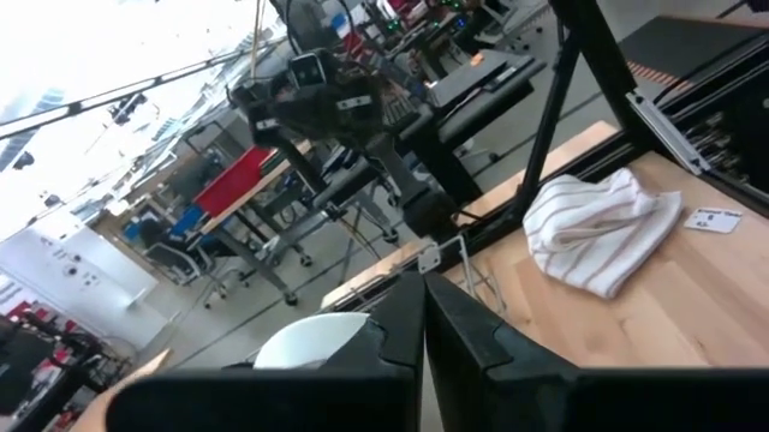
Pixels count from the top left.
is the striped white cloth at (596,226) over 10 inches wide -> no
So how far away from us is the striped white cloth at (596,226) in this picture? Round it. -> 53 centimeters
